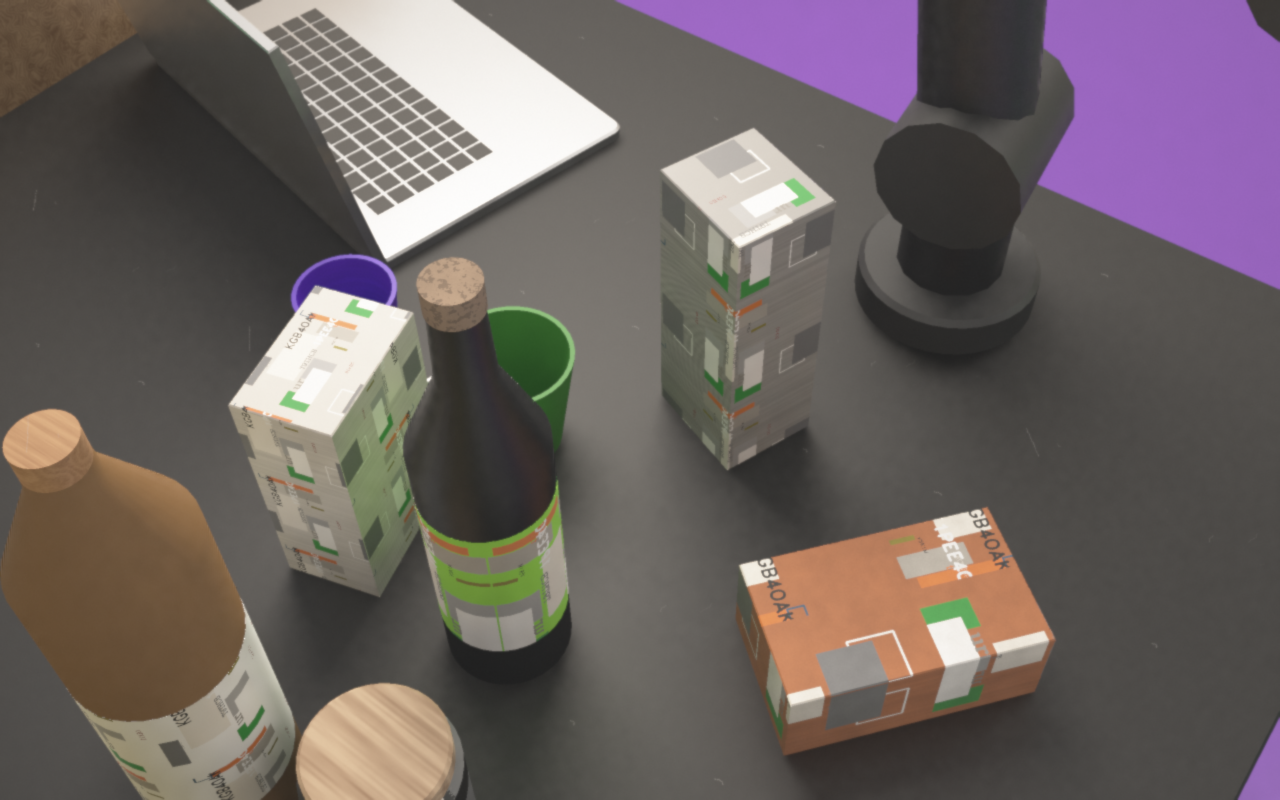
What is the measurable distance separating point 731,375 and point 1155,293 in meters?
0.370

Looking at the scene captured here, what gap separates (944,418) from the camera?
0.950 metres

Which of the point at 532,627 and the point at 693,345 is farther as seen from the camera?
the point at 693,345

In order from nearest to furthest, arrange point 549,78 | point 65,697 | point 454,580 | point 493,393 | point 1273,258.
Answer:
point 493,393 < point 454,580 < point 65,697 < point 549,78 < point 1273,258

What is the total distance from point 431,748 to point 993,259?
511 mm

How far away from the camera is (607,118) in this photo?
1141 millimetres

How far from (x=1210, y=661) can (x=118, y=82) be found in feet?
3.191

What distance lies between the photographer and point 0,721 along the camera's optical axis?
0.816 m

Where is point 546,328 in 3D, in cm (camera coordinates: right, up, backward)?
(-6.1, 4.7, -91.1)

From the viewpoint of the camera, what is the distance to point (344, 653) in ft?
2.760

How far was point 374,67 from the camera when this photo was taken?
1188 mm

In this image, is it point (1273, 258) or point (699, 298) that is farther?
point (1273, 258)

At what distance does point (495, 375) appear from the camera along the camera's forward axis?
26.00 inches

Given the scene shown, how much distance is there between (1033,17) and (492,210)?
17.51 inches

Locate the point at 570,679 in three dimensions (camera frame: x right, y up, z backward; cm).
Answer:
(-4.1, -16.6, -82.8)

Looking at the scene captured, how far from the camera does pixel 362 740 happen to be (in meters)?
0.700

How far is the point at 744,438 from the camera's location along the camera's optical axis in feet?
2.983

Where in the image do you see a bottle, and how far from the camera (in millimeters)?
[485,491], 681 millimeters
